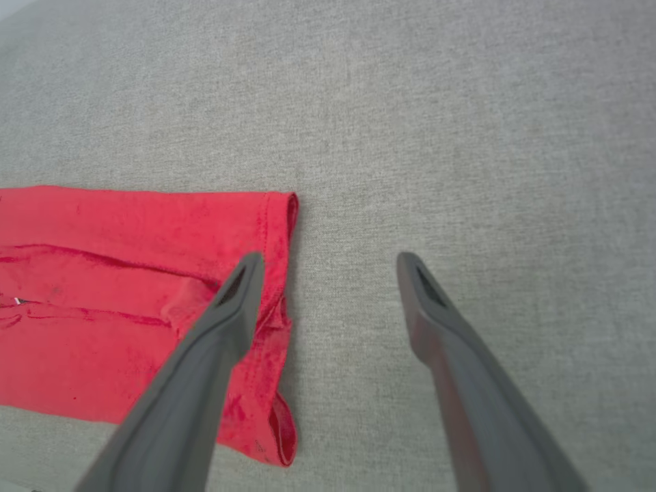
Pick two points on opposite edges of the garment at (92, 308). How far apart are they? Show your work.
Physical size: about 14.3 cm
Opposite edges: (90, 420), (96, 191)
Size in pixels = sqrt((96 - 90)^2 + (420 - 191)^2) = 229 px
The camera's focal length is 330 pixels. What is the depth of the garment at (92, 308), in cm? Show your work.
Distance = focal length * physical size / size in pixels = 330 * 14.3 / 229 = 20.6 cm
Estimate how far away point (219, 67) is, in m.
0.222
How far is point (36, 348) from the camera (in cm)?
21.4
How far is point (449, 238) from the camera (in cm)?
15.8
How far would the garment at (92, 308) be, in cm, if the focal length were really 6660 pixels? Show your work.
Distance = focal length * physical size / size in pixels = 6660 * 14.3 / 229 = 415.9 cm
